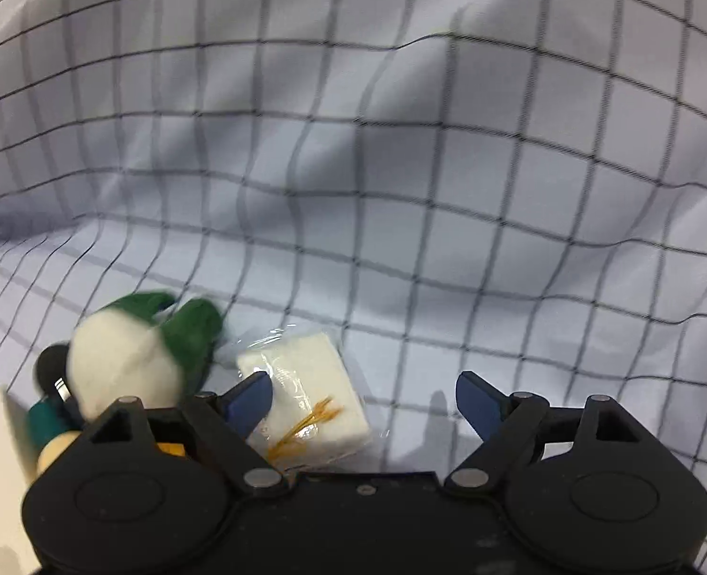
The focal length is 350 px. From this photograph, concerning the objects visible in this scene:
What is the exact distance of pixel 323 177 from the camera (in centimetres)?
14.2

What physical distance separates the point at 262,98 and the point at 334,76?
34 millimetres

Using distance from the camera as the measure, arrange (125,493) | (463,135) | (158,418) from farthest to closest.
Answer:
(463,135), (158,418), (125,493)

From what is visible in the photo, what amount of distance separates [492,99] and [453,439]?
154 millimetres

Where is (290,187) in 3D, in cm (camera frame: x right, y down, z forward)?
(-2.8, -4.4, 15.1)

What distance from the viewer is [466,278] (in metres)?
0.150

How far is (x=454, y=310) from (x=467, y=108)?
0.302 ft

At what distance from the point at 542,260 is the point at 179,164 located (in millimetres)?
181

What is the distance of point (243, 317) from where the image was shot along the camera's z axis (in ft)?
0.625

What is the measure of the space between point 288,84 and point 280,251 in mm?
82

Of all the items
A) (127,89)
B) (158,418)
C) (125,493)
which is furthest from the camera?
(127,89)

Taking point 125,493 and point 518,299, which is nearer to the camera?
point 125,493

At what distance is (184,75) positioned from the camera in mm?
131

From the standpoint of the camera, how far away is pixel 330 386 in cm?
13.0

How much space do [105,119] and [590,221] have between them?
0.246 meters

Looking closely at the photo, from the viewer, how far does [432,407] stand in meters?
0.172

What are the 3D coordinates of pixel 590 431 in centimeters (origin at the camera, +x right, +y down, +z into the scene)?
(5.3, 3.3, 6.2)

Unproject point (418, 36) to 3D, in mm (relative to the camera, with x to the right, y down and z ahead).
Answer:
(23, -91, 104)

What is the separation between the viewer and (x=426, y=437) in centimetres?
16.3

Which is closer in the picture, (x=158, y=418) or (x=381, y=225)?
(x=158, y=418)

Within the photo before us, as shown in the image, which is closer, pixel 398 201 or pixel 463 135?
pixel 463 135

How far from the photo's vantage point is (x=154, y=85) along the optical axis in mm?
134

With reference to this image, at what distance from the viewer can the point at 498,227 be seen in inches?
5.15
